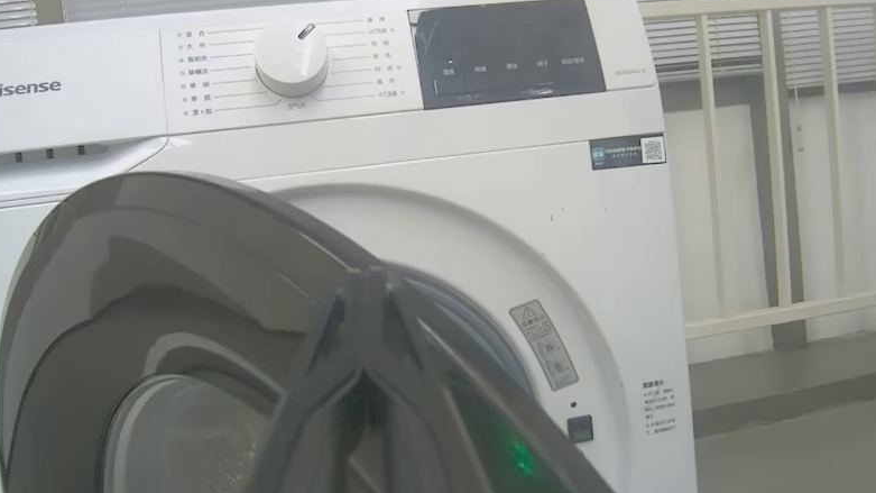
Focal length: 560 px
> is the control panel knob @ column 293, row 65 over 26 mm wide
yes
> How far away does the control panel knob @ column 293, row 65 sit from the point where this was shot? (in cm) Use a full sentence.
The distance between the lens and the control panel knob @ column 293, row 65 is 40 cm.
